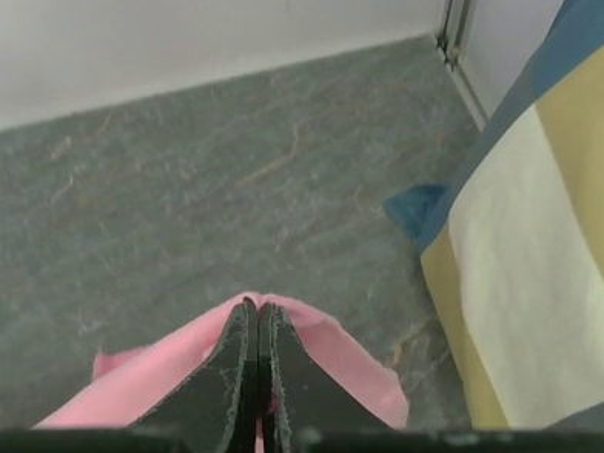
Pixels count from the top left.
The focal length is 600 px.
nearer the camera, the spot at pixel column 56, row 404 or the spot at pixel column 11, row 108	The spot at pixel column 56, row 404
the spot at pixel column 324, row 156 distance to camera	0.71 m
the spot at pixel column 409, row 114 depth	0.73 m
